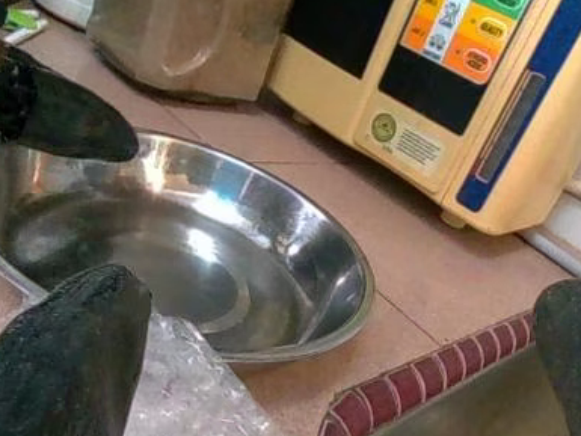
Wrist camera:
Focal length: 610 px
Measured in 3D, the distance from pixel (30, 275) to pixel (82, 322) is 16.4 cm.
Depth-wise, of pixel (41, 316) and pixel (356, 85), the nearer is pixel (41, 316).
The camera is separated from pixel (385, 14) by 40.5 cm.
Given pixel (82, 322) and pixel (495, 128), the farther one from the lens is pixel (495, 128).
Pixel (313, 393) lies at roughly 22.7 cm from the camera.
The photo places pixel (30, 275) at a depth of 22.3 cm.
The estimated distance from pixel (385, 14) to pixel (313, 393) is 27.5 cm.
